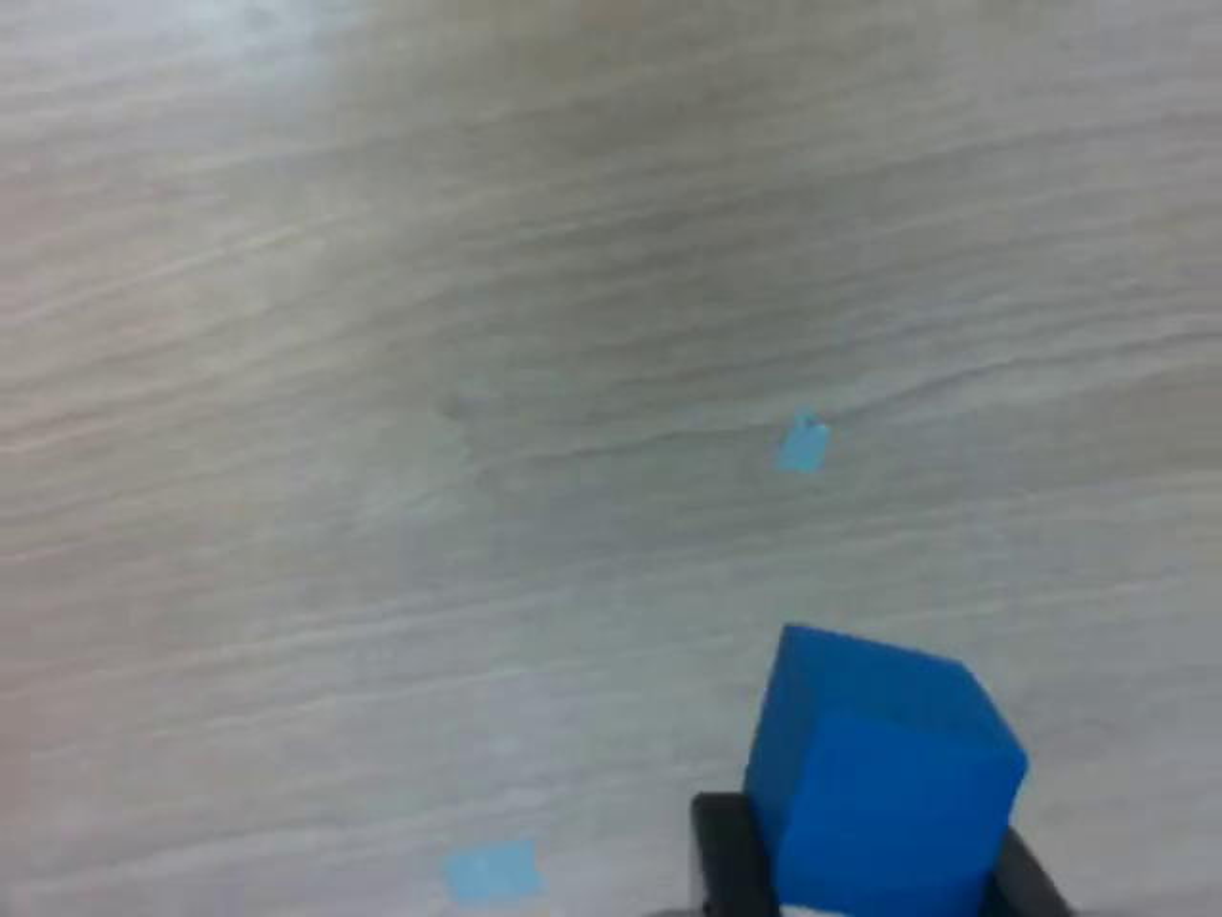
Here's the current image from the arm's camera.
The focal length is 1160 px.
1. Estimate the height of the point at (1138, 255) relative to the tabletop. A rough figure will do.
0.00 m
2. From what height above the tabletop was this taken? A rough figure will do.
0.27 m
